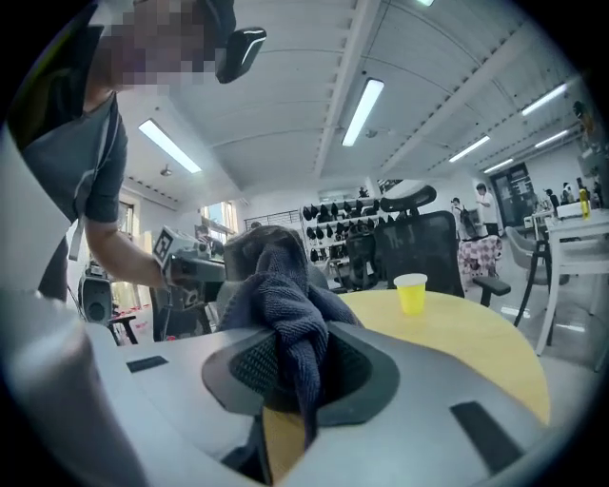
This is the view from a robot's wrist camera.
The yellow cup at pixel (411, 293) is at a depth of 0.24m.
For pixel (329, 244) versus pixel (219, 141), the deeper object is pixel (329, 244).
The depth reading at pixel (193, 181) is 2.54m.
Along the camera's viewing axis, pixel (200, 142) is 1.51m out.
